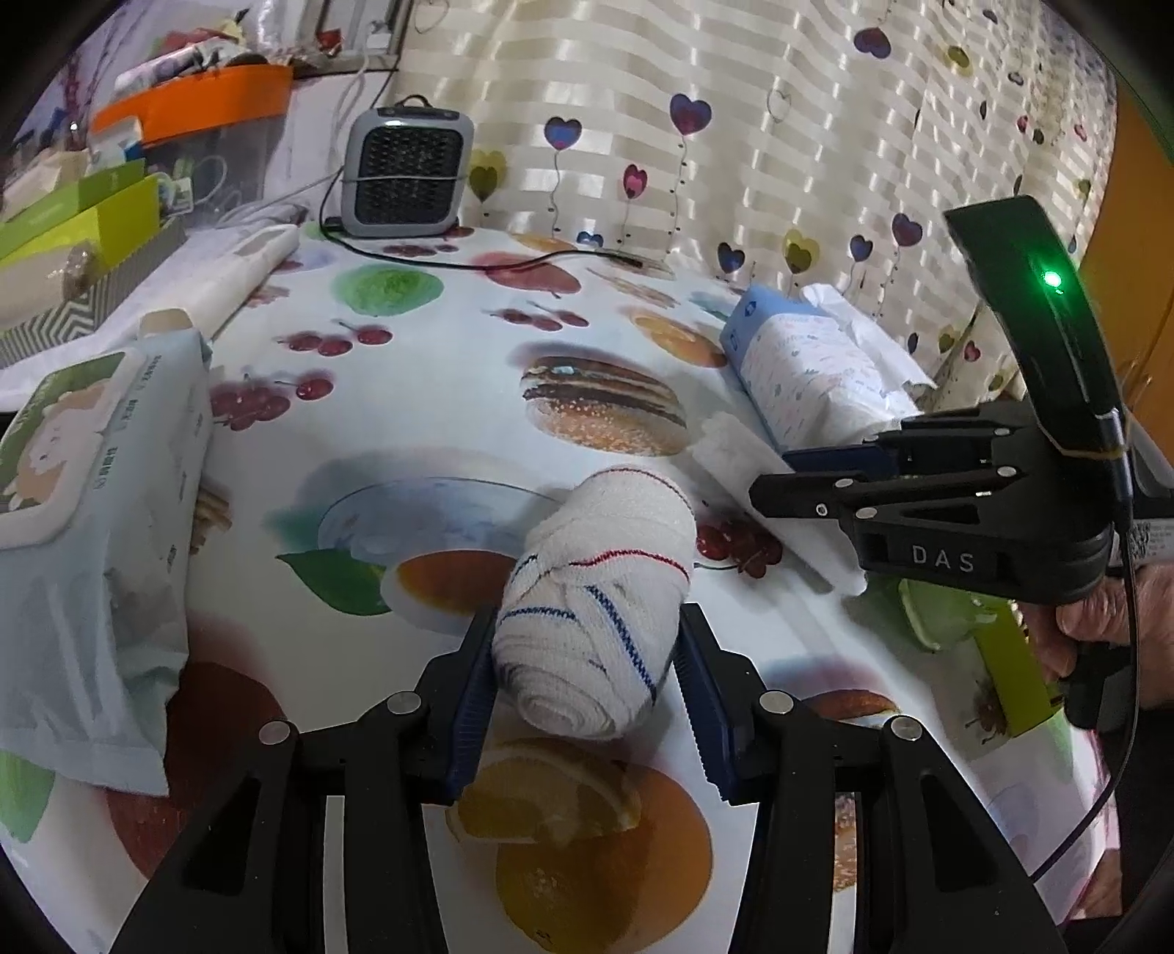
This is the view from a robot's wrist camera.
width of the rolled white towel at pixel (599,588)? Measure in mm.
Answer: Best guess: 42 mm.
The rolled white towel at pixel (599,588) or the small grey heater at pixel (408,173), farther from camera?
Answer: That's the small grey heater.
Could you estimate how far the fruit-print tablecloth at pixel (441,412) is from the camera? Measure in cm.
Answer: About 20.2 cm.
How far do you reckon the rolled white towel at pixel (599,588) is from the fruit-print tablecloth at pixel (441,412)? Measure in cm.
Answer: They're about 14.0 cm apart.
